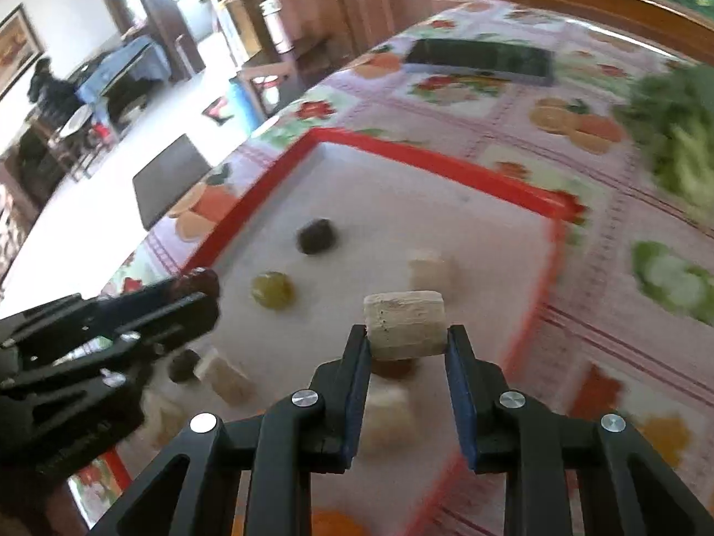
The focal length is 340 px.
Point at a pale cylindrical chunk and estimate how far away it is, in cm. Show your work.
Pixel: (405, 322)
Endpoints: (367, 329), (445, 319)
Span in pixels = √((445 - 367)² + (329 - 319)²) = 79 px
Physical span ≈ 2.7 cm
Distance = focal length · physical span / span in pixels = 340 · 2.7 / 79 = 11.6 cm
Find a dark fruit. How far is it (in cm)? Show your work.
Pixel: (316, 237)
Endpoints: (298, 244), (334, 229)
Span in pixels = √((334 - 298)² + (244 - 229)²) = 39 px
Physical span ≈ 2.6 cm
Distance = focal length · physical span / span in pixels = 340 · 2.6 / 39 = 22.7 cm
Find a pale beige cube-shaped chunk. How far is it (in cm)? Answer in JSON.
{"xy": [228, 381], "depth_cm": 15.6}
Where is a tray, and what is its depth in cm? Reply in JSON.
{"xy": [389, 197], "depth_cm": 23.4}
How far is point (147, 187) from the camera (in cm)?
80.5
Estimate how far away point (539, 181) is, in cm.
22.8
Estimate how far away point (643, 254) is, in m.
0.182
